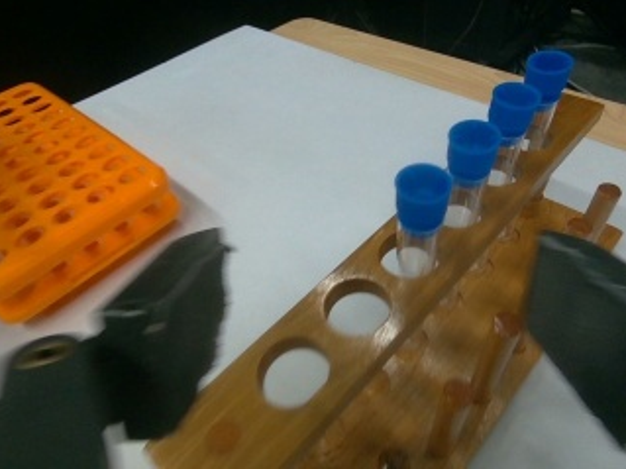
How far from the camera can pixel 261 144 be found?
37.2 cm

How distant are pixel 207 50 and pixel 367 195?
347 millimetres

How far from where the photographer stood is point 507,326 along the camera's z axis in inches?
5.60

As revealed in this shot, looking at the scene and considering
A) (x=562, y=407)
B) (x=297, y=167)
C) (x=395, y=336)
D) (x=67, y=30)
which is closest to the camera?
(x=395, y=336)

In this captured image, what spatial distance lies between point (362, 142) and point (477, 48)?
52.50 inches

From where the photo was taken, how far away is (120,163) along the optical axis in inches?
11.93

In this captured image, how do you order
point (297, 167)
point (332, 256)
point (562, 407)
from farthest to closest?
point (297, 167) > point (332, 256) > point (562, 407)

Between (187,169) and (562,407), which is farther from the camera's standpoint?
(187,169)

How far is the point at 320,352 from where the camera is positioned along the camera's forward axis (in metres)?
0.14

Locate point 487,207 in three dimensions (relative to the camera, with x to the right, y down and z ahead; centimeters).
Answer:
(7.0, -1.1, 16.6)

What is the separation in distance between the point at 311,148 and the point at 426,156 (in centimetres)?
9.5

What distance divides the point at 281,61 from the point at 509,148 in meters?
0.38

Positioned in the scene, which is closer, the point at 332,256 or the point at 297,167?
the point at 332,256

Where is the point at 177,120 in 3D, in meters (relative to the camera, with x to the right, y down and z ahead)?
(-0.132, -0.111, 0.422)

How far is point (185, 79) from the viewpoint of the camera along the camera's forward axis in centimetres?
48.4

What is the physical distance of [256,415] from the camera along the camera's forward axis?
0.406 ft

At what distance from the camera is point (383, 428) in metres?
0.18

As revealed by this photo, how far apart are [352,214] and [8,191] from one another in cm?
22.8

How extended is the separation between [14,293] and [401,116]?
306 mm

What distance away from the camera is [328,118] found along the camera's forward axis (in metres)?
0.39

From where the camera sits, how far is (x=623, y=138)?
34.0 cm

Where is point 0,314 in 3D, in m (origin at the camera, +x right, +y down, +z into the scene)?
(-0.175, 0.045, 0.247)

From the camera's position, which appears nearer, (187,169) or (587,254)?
(587,254)
